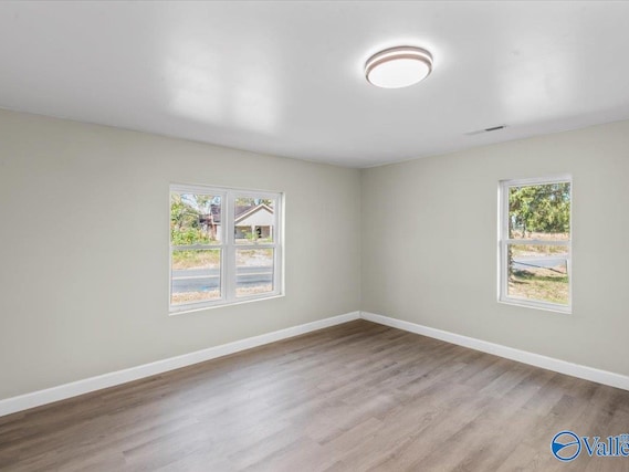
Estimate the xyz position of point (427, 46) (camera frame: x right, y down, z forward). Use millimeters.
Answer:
(631, -1059, 1890)

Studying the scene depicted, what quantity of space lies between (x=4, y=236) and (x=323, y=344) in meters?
3.45

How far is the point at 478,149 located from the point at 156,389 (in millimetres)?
4480

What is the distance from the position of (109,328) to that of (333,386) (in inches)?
88.3

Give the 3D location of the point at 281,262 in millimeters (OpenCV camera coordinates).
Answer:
(-467, 373, 4723)

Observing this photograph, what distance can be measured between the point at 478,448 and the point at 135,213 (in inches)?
141

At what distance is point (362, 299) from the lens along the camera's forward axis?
5.69 m

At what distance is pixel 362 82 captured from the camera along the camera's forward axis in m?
2.36

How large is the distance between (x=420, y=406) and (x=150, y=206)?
3238 millimetres

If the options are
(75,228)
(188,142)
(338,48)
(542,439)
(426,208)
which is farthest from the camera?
(426,208)

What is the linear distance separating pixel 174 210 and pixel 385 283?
3.26 m

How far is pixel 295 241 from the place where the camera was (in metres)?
4.84

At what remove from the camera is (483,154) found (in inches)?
164

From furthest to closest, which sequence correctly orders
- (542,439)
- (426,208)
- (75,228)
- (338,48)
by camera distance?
(426,208) > (75,228) > (542,439) > (338,48)

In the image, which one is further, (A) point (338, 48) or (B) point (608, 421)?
(B) point (608, 421)

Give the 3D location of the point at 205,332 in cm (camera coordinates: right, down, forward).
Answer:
(-128, 112, 392)

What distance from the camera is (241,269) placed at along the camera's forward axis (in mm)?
4355

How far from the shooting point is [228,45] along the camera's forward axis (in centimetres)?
187

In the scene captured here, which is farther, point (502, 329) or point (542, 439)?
point (502, 329)

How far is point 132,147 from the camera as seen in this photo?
340 cm

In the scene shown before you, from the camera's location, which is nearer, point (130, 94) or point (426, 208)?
point (130, 94)

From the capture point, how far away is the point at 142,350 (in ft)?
11.3

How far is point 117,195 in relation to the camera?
3.32 metres
